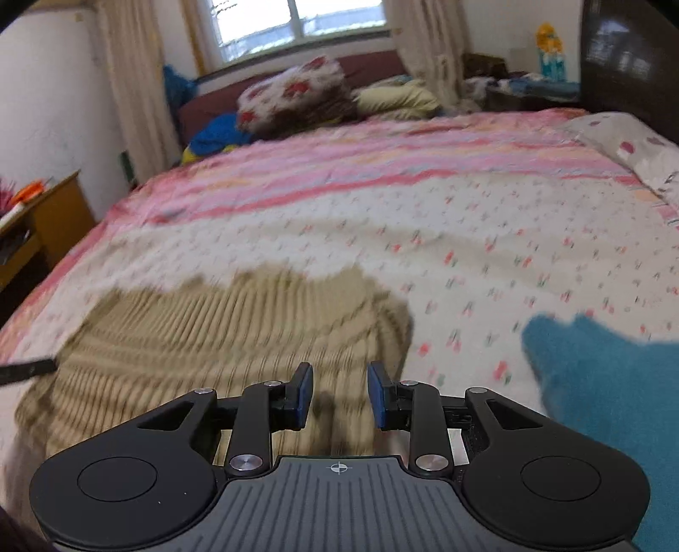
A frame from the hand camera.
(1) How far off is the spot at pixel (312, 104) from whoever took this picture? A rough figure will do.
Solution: 1337 mm
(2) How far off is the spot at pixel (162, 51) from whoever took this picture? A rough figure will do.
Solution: 1500 mm
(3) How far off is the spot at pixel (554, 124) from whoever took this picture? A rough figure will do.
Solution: 684 mm
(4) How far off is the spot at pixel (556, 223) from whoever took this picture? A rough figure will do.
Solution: 326 mm
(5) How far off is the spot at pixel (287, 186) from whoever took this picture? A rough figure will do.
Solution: 562 mm
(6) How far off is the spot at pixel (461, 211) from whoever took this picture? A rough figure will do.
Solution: 381 mm
